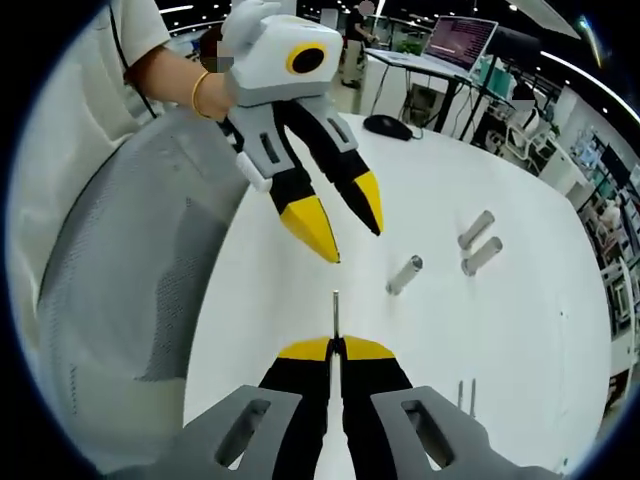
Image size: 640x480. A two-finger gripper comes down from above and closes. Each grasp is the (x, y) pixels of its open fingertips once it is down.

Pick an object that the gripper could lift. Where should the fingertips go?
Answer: [[473, 242], [492, 269]]

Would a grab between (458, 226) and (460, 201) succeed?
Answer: No

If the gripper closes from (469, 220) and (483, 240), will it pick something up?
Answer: Yes

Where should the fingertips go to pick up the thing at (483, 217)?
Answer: [[467, 218], [487, 240]]

